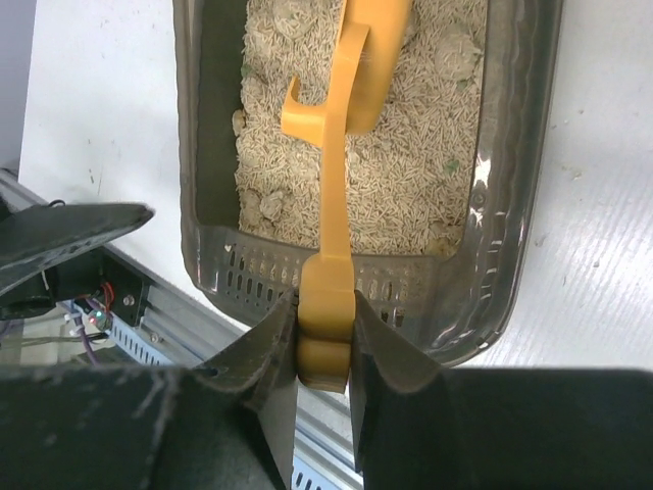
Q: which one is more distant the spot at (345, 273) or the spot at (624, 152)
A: spot at (624, 152)
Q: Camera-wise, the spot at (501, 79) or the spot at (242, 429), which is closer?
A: spot at (242, 429)
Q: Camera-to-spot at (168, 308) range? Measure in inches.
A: 18.3
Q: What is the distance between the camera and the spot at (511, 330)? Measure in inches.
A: 11.1
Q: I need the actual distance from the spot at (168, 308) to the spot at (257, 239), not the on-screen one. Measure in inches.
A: 8.9
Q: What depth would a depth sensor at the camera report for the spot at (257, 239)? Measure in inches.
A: 11.8
